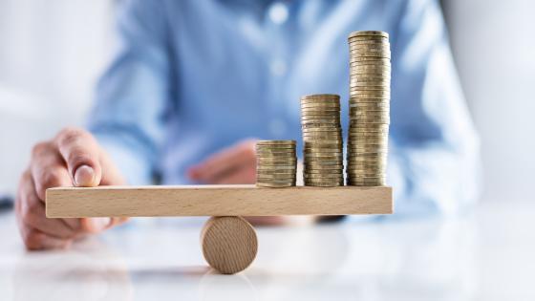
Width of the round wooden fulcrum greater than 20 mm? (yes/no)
yes
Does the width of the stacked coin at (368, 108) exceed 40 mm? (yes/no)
no
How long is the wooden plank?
about 199 mm
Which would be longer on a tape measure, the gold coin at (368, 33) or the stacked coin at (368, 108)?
the stacked coin
